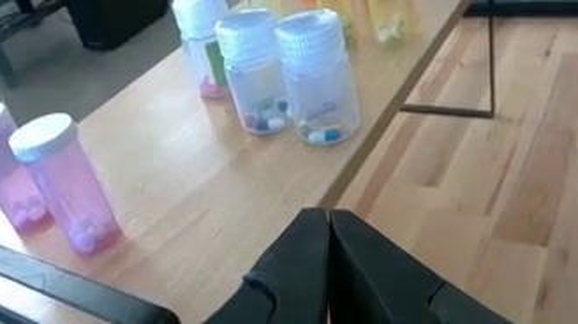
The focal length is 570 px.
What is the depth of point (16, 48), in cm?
358.2
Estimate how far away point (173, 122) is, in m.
0.343
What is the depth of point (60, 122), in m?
0.237
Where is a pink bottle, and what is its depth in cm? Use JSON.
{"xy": [46, 148], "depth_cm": 22.9}
